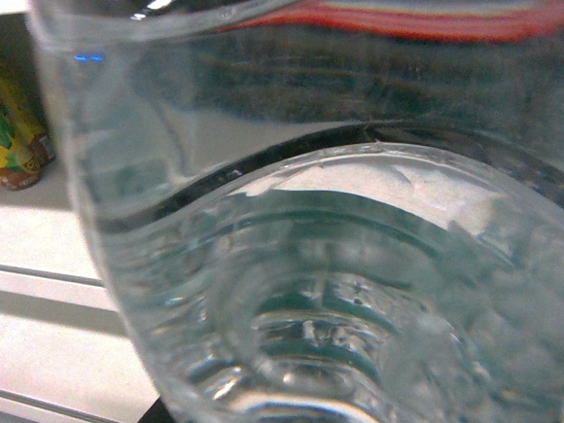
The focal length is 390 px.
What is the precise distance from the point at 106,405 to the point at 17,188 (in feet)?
1.150

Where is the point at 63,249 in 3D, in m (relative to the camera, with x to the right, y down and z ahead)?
(-0.258, 0.045, 0.459)

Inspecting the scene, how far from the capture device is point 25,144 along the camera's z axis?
580 mm

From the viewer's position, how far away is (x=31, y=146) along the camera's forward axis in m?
0.590

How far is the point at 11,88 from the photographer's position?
564 mm

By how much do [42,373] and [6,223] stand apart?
0.262 metres

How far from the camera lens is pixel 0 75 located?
55.2 cm

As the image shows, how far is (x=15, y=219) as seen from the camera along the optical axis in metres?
0.527

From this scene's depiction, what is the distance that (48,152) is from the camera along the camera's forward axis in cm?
62.7

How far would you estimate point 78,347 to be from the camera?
642 millimetres

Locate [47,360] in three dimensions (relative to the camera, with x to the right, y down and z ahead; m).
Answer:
(-0.385, 0.245, 0.633)

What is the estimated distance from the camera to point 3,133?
0.544 meters

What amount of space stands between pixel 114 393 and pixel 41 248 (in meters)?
0.254
